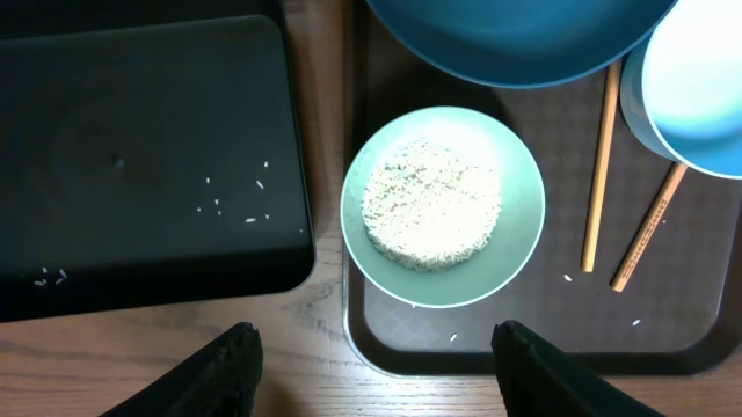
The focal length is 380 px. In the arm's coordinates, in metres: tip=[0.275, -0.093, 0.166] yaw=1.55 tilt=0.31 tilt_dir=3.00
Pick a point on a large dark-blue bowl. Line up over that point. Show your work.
Large dark-blue bowl: pixel (516, 44)
Going straight down, the gripper lands at: (363, 227)
Error right in the image ≈ 0.100 m
Error up in the image ≈ 0.119 m
Image right, in the arm's axes = (cos(yaw), sin(yaw)) = (cos(1.55), sin(1.55)) = (0.021, 1.000)
Image up, in the arm's axes = (-sin(yaw), cos(yaw)) = (-1.000, 0.021)
Move = error right × image right + error up × image up = 0.100 × (0.021, 1.000) + 0.119 × (-1.000, 0.021) = (-0.117, 0.102) m
Target = tip + move = (0.275, -0.093) + (-0.117, 0.102) = (0.158, 0.009) m
Distance to move = √((-0.117)² + 0.102²) = 0.155 m
Lined up before moving (within 0.02 m)? 0.155 ≥ 0.02, so no
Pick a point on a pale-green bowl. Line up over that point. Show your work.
Pale-green bowl: pixel (457, 126)
Going straight down, the gripper lands at: (363, 227)
Error right in the image ≈ 0.058 m
Error up in the image ≈ 0.064 m
Image right, in the arm's axes = (cos(yaw), sin(yaw)) = (cos(1.55), sin(1.55)) = (0.021, 1.000)
Image up, in the arm's axes = (-sin(yaw), cos(yaw)) = (-1.000, 0.021)
Move = error right × image right + error up × image up = 0.058 × (0.021, 1.000) + 0.064 × (-1.000, 0.021) = (-0.063, 0.059) m
Target = tip + move = (0.275, -0.093) + (-0.063, 0.059) = (0.212, -0.034) m
Distance to move = √((-0.063)² + 0.059²) = 0.086 m
Lined up before moving (within 0.02 m)? 0.086 ≥ 0.02, so no
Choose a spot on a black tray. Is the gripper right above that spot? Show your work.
Black tray: pixel (681, 294)
Going straight down, the gripper lands at: (363, 227)
Error right in the image ≈ 0.240 m
Error up in the image ≈ -0.055 m
Image right, in the arm's axes = (cos(yaw), sin(yaw)) = (cos(1.55), sin(1.55)) = (0.021, 1.000)
Image up, in the arm's axes = (-sin(yaw), cos(yaw)) = (-1.000, 0.021)
Move = error right × image right + error up × image up = 0.240 × (0.021, 1.000) + (-0.055) × (-1.000, 0.021) = (0.060, 0.239) m
Target = tip + move = (0.275, -0.093) + (0.060, 0.239) = (0.335, 0.146) m
Distance to move = √(0.060² + 0.239²) = 0.246 m
Lined up (within 0.02 m)? 0.246 ≥ 0.02, so no
